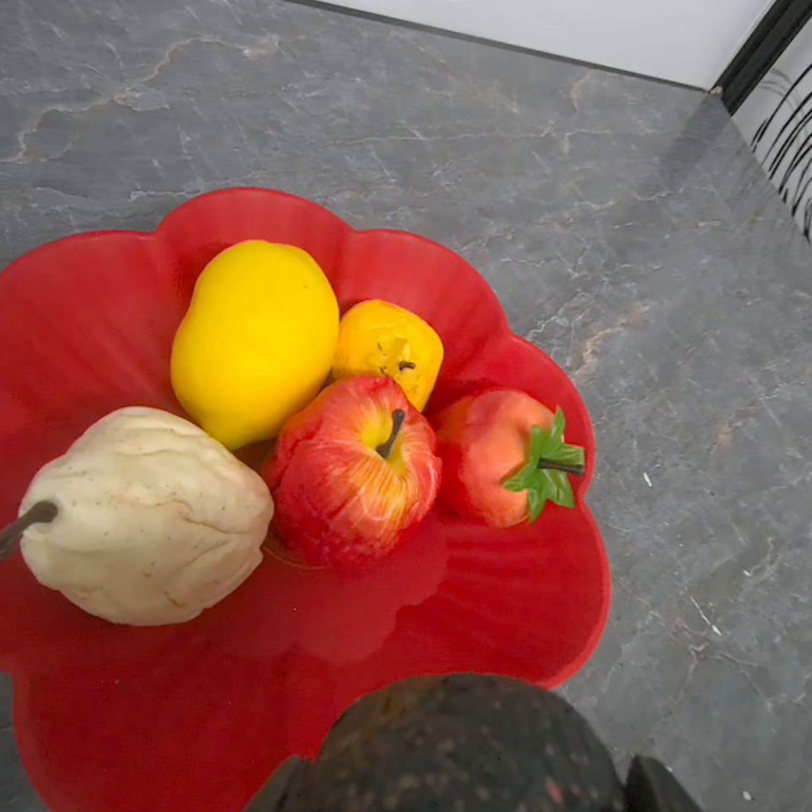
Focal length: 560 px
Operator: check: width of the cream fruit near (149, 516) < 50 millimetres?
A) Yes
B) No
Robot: B) No
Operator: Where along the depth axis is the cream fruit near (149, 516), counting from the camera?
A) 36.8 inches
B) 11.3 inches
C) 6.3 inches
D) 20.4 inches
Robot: C) 6.3 inches
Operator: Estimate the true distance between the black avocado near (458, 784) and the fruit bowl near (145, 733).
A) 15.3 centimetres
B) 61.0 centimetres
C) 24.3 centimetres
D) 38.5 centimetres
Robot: A) 15.3 centimetres
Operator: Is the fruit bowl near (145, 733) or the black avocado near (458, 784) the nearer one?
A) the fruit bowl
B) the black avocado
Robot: B) the black avocado
